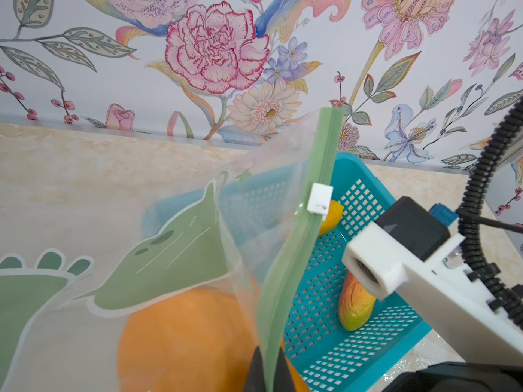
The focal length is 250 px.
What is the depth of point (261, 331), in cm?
8.4
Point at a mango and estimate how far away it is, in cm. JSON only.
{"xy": [356, 301], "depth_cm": 34.9}
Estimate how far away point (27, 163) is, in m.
0.380
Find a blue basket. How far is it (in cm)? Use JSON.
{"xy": [341, 360], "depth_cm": 29.8}
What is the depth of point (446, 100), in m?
0.530
